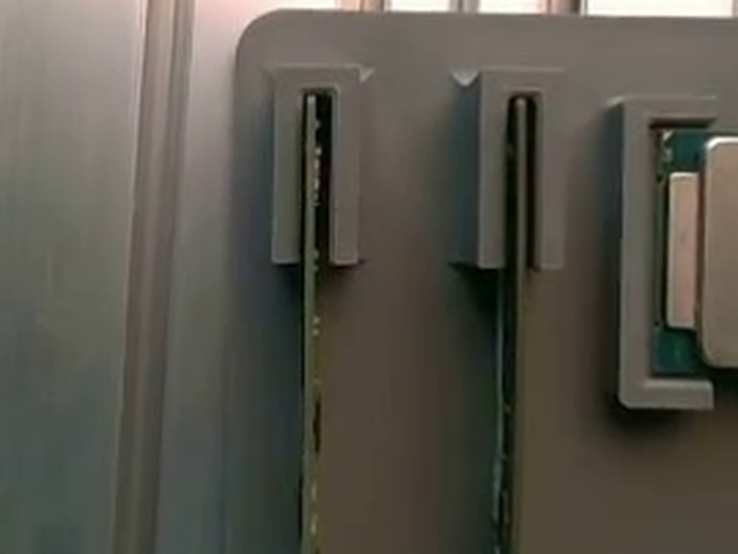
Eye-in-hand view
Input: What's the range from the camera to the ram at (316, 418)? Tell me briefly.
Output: Close to 20.7 cm.
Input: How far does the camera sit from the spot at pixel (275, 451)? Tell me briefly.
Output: 21.7 cm or so.
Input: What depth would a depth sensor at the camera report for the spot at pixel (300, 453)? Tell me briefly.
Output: Estimated at 21.6 cm.
